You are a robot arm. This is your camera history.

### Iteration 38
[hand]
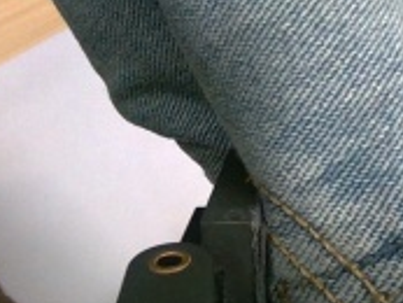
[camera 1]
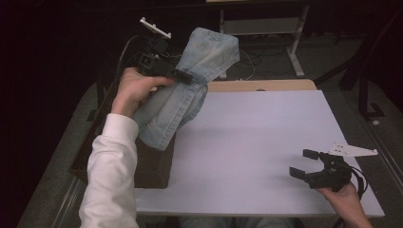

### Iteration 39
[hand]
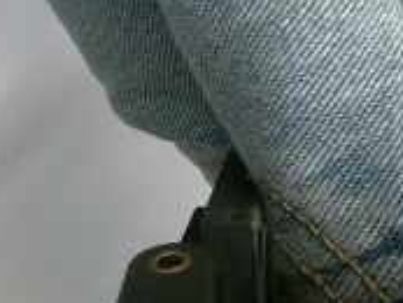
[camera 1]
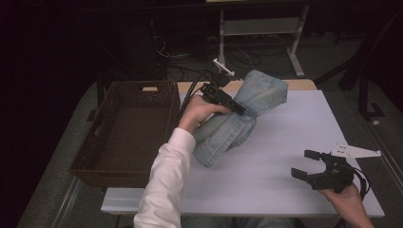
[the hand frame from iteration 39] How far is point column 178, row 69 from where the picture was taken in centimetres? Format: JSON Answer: {"estimate_cm": 9.6}
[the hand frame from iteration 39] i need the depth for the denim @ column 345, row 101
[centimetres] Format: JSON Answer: {"estimate_cm": 6.9}
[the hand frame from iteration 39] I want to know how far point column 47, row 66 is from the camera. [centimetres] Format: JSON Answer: {"estimate_cm": 27.1}
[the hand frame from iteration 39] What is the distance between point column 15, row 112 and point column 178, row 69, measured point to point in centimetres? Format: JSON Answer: {"estimate_cm": 18.4}
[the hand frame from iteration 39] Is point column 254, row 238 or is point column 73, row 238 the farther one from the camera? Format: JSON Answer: {"estimate": "point column 73, row 238"}
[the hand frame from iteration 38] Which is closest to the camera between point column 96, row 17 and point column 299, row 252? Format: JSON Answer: {"estimate": "point column 299, row 252"}
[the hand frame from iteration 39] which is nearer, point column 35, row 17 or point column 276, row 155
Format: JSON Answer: {"estimate": "point column 276, row 155"}
